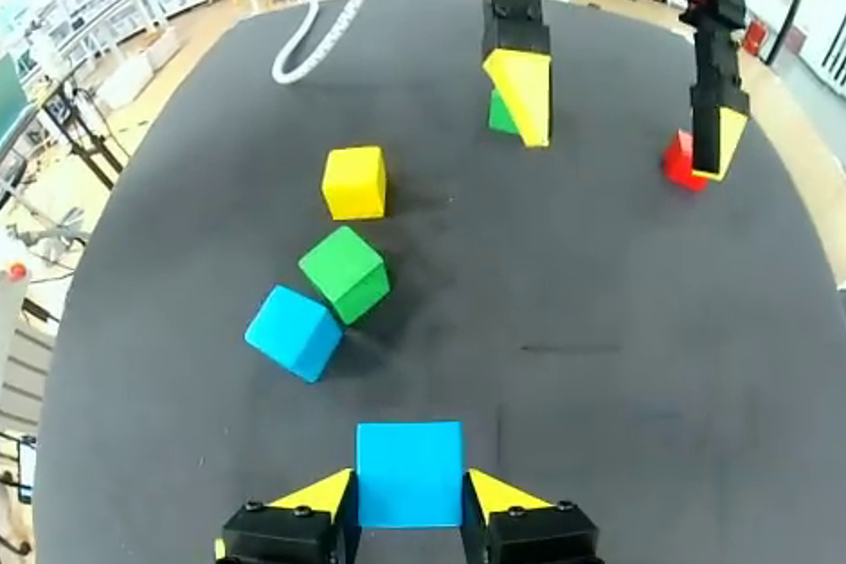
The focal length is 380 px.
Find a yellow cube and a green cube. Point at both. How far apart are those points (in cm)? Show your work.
Yellow cube: at (353, 182), depth ≈ 18.5 cm
Green cube: at (342, 267), depth ≈ 16.7 cm
Offset across the image ≈ 4.9 cm
Depth offset = 18.5 - 16.7 = 1.8 cm
Straight-line distance = sqrt(offset across the image^2 + depth offset^2) = sqrt(4.9^2 + 1.8^2) = 5.2 cm
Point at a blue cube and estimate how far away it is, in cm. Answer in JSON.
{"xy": [294, 330], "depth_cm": 15.7}
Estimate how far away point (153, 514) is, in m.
0.156
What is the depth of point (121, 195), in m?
0.241
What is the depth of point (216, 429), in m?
0.172
